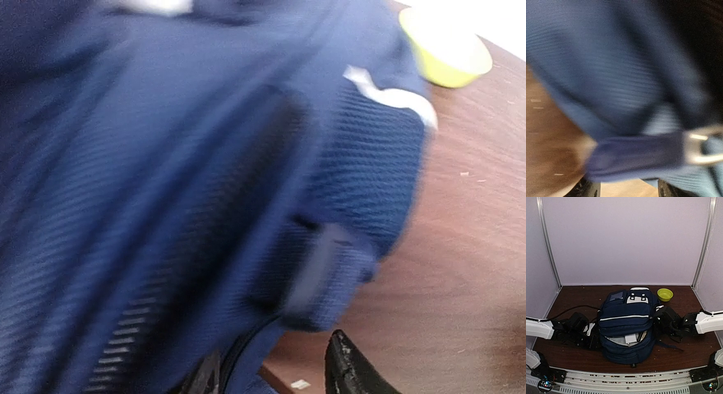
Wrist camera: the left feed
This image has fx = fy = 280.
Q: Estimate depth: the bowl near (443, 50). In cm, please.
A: 27.0 cm.
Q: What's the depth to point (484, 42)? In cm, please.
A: 32.5 cm.
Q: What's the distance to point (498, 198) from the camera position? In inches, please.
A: 8.4 in.
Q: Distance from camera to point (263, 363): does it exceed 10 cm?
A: Yes.
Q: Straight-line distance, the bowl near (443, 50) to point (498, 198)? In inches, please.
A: 7.7 in.
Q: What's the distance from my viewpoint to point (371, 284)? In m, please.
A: 0.187 m.
